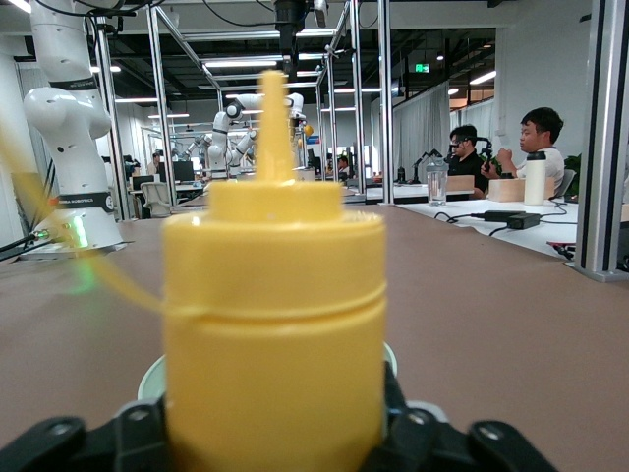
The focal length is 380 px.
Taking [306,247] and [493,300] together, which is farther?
[493,300]

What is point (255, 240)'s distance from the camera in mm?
82

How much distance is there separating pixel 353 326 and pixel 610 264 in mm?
623

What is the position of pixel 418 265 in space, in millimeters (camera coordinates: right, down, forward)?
(179, 50, 675)

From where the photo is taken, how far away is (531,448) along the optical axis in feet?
0.32

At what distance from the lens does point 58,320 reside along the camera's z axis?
0.50 meters

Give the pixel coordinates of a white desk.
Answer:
(475, 207)

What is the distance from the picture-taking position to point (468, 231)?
0.97 metres

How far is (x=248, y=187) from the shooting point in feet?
0.29

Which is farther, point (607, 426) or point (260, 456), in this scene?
point (607, 426)

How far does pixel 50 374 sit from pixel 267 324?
1.262ft

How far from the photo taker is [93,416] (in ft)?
0.95

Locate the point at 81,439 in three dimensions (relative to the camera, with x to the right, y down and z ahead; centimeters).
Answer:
(-6.4, 5.5, 10.3)

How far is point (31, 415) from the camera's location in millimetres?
296

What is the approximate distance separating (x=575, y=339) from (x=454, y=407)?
0.592 ft

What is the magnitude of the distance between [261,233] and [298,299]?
0.02 meters

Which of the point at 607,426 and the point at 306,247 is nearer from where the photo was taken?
the point at 306,247

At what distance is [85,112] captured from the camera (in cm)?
92.4
